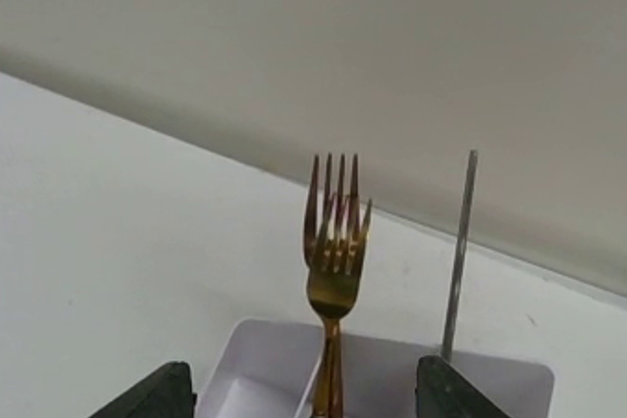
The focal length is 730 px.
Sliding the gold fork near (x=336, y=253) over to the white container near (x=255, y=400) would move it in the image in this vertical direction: down.
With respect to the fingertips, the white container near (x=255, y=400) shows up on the left side of the frame.
